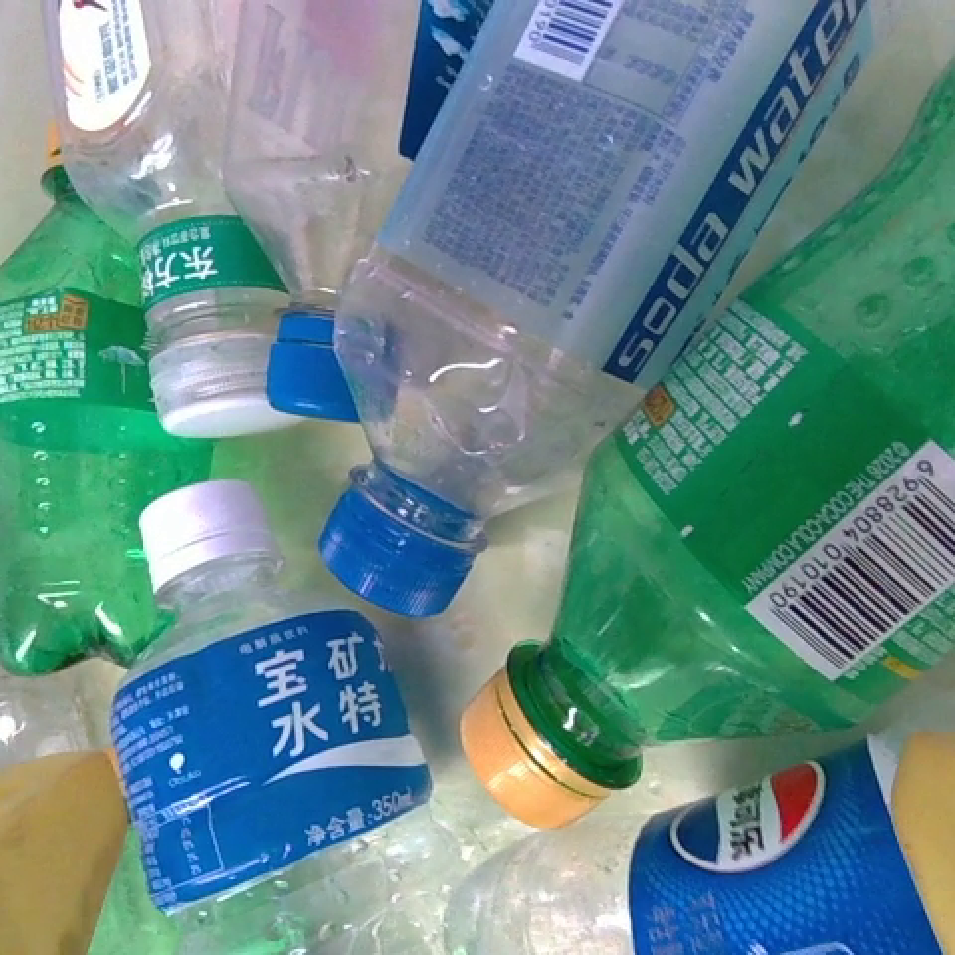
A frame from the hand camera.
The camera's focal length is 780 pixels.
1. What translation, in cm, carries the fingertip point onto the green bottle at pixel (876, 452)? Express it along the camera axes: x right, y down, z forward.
(4.6, -4.0, 0.3)
